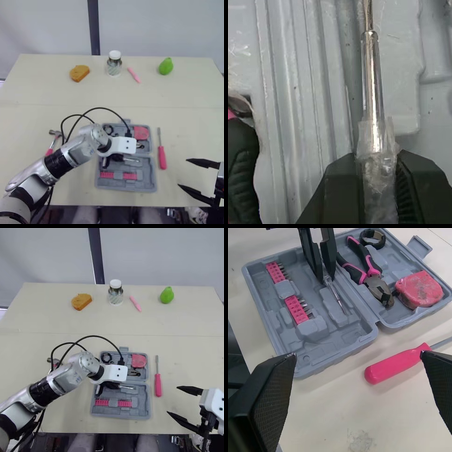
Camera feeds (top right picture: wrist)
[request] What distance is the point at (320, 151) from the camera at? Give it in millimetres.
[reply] 102 millimetres
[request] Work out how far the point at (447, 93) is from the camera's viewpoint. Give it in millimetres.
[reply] 115 millimetres
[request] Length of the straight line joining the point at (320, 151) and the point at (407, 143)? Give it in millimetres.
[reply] 30 millimetres
